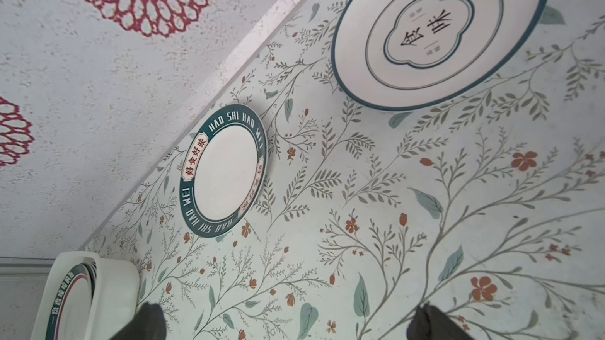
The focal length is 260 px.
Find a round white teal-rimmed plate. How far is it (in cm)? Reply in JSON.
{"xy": [439, 17], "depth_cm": 24.5}
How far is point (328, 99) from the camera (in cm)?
30.5
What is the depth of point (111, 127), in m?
0.472
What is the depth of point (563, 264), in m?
0.162
